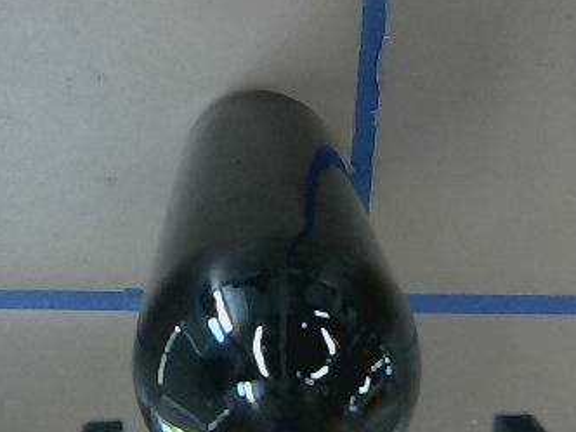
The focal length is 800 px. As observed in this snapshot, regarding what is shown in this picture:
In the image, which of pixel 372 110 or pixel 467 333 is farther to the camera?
pixel 467 333

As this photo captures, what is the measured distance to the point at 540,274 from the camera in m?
0.370

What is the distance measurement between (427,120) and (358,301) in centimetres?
16.9

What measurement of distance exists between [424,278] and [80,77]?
0.175 meters

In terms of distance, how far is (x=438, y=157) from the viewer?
0.345 metres

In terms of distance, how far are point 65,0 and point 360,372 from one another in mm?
204

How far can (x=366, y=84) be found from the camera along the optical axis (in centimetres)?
33.0

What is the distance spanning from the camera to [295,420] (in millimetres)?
163

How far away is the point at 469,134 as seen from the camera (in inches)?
13.42

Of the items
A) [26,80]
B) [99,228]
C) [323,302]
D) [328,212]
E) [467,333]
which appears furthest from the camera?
[467,333]

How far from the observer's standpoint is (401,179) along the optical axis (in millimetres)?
348

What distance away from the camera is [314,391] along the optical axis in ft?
0.562

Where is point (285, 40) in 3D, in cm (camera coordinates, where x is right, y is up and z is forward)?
(-0.1, 7.1, 32.0)

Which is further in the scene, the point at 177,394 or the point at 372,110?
the point at 372,110

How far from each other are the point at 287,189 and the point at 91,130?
0.457 ft

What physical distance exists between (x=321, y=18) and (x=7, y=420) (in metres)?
0.240

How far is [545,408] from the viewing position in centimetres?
39.9

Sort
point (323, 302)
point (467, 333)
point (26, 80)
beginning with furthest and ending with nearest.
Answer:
point (467, 333) > point (26, 80) > point (323, 302)

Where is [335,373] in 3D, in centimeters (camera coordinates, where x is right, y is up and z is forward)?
(1.0, -3.4, 17.5)

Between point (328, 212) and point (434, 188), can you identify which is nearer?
point (328, 212)

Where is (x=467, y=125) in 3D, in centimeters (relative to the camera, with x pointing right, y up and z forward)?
(7.6, 3.8, 33.9)

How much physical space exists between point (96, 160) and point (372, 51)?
12.4 centimetres

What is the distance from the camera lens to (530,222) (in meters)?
0.359
